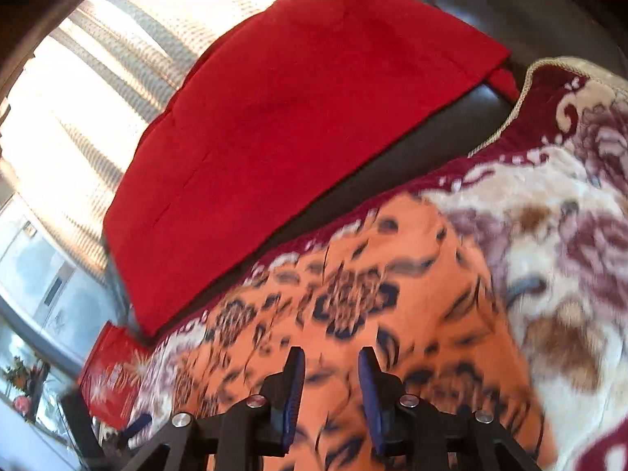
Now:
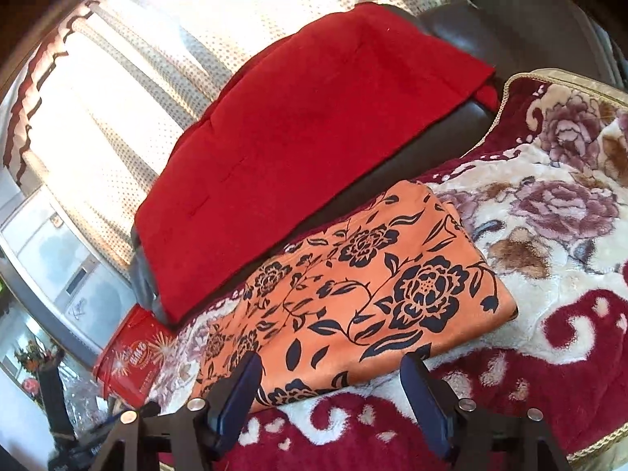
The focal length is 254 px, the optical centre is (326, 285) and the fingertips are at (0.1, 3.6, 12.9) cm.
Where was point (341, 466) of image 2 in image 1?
out of view
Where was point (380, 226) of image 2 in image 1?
[371, 271]
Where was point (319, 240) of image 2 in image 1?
[289, 275]
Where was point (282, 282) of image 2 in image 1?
[245, 332]
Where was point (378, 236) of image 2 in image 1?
[368, 290]
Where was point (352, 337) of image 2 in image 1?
[323, 460]
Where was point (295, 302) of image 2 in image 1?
[258, 373]
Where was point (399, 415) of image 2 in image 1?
out of view
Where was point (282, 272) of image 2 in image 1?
[246, 316]
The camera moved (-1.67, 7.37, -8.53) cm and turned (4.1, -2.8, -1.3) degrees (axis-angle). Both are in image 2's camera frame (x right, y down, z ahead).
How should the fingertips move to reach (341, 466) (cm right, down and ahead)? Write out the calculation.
Match in image 1: out of view, so can't triangulate
Estimated depth ≈ 16.5 cm
Right of the camera ≈ 1.2 cm
Down from the camera ≈ 14.6 cm
From the fingertips = (right, down, depth) - fingertips = (1.2, 14.6, 16.5) - (0.1, 3.6, 12.9) = (1.1, 11.0, 3.6) cm
Between the fingers? no
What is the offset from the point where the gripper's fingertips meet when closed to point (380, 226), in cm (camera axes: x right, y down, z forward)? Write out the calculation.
Match in image 1: (371, 271)
Lens distortion: small
With the camera's turn undone = (371, 271) rotated by (-4.1, 2.8, 1.3) degrees = (384, 290)
Shift in y = 290 - 226 = 64 px
Pixels from centre = 290 - 285 = 5 px
Depth = (focal length · move down - pixels from centre · move ahead) / shift = (254 · 7.37 - 5 · (-8.53)) / 64 = (1871.98 - (-42.65)) / 64 = 1914.63 / 64 = 29.9 cm
Right of the camera ≈ 6.6 cm
Down from the camera ≈ -7.2 cm
From the fingertips = (right, down, depth) - fingertips = (6.6, -7.2, 29.9) - (0.1, 3.6, 12.9) = (6.5, -10.8, 17.0) cm
Between the fingers? no
